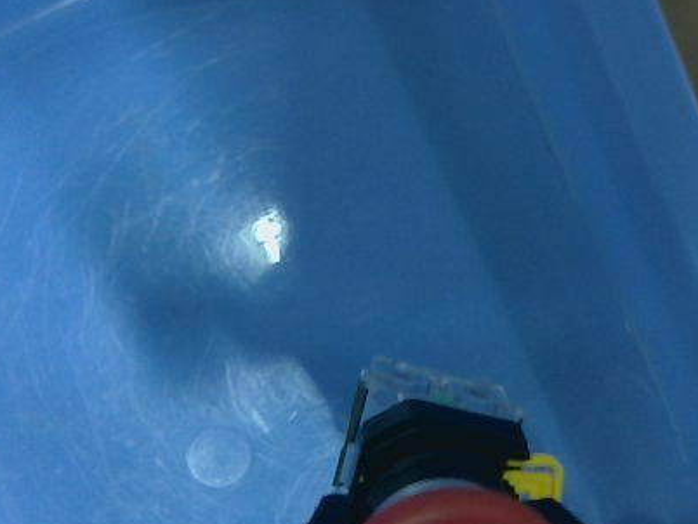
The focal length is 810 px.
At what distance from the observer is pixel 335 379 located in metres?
0.203

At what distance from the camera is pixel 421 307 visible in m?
0.199

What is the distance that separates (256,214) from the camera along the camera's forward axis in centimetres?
19.5

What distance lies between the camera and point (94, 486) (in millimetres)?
207

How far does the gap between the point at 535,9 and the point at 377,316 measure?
8.1 cm

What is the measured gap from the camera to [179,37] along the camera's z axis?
0.187 metres

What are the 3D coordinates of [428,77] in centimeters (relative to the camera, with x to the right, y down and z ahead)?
(1.9, -4.4, 18.8)

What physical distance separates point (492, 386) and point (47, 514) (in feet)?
0.384

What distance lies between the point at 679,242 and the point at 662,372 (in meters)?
0.044

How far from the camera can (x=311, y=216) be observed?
0.195 m

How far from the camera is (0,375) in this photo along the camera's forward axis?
0.201 metres

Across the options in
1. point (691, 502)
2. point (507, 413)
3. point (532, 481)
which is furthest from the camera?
point (691, 502)

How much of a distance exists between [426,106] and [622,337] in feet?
0.249

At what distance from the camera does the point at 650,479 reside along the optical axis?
207 millimetres

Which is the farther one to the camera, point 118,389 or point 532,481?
point 118,389

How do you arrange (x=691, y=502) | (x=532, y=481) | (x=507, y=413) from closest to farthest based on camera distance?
(x=532, y=481)
(x=507, y=413)
(x=691, y=502)

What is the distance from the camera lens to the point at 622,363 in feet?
0.661

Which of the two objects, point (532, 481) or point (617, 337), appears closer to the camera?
point (532, 481)

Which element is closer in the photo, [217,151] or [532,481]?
[532,481]

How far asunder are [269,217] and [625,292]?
0.293 ft

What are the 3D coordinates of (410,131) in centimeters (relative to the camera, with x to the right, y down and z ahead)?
(1.5, -3.1, 19.1)

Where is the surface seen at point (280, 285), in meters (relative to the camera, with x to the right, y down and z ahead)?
(-0.017, 0.006, 0.198)

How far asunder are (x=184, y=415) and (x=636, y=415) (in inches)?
4.50
